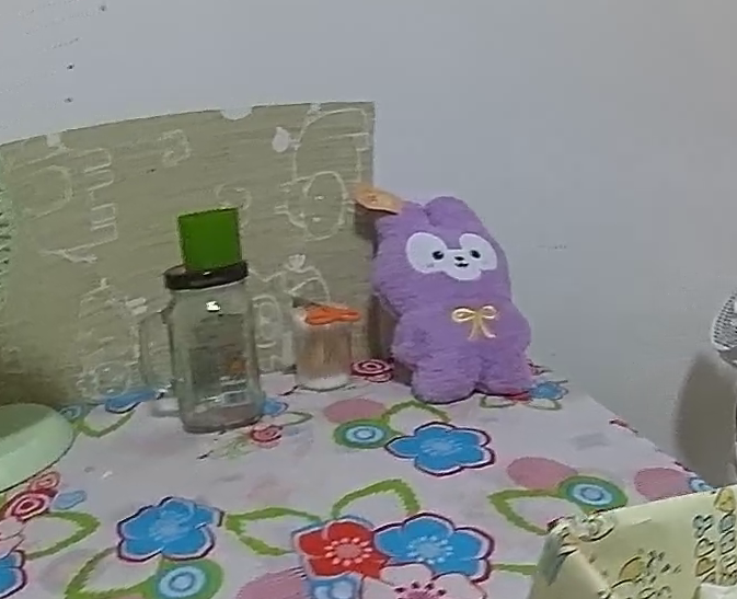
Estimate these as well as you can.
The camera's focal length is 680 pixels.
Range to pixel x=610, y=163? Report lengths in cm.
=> 77.3
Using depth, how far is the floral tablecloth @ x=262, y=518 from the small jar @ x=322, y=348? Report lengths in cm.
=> 24.2
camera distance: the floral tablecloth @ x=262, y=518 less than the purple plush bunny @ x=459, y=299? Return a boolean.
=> true
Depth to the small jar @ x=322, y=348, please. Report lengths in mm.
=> 642
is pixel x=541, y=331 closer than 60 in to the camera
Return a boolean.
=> true
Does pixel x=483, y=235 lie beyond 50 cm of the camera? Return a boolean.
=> true
